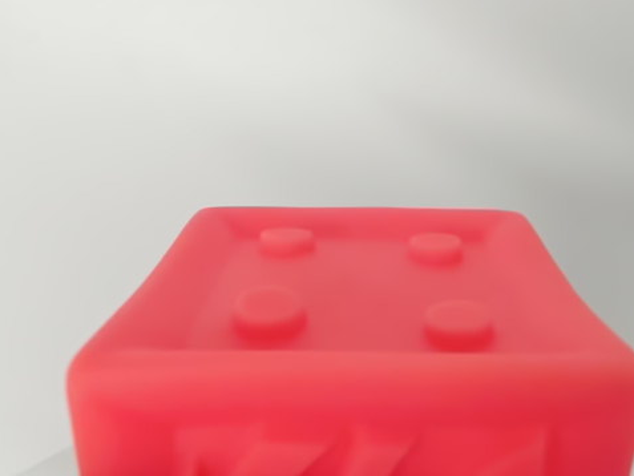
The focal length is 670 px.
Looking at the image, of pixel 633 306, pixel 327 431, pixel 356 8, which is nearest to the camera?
pixel 327 431

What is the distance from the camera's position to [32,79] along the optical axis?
245 mm

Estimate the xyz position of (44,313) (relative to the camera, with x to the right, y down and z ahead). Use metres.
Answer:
(-0.105, 0.029, 0.272)

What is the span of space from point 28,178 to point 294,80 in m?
0.104

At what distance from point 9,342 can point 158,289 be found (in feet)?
0.730

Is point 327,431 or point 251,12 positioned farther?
point 251,12

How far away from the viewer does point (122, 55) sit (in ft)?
0.787

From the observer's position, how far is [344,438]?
6.8 centimetres

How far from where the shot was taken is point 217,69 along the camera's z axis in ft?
0.783

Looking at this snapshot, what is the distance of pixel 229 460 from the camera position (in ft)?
0.228

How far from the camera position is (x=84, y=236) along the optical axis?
261 mm

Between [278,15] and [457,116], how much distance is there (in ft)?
0.235

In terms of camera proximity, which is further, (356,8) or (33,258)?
(33,258)

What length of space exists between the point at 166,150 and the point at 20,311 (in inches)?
3.47

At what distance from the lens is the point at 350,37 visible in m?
0.232

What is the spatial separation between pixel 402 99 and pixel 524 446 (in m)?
0.183

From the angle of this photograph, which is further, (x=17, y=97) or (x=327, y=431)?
(x=17, y=97)

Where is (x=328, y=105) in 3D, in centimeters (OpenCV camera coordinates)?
(0.4, -4.7, 23.9)

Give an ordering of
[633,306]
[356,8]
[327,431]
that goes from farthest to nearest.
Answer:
[633,306] → [356,8] → [327,431]

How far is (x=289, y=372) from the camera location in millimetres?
67

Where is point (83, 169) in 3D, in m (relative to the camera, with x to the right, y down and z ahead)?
(-0.085, -0.025, 0.253)

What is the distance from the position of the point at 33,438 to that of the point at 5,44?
157mm

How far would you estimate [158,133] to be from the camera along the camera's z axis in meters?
0.247
